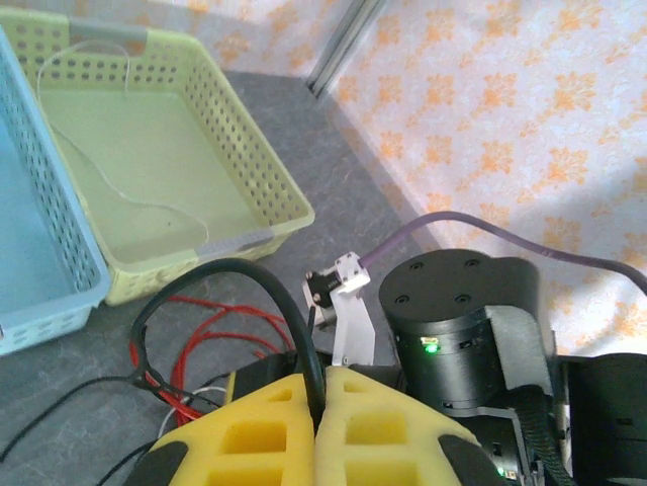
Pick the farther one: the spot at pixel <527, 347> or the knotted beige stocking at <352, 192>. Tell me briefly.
I can't see the knotted beige stocking here.
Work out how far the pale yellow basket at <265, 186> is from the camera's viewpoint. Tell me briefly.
Approximately 45.8 cm.
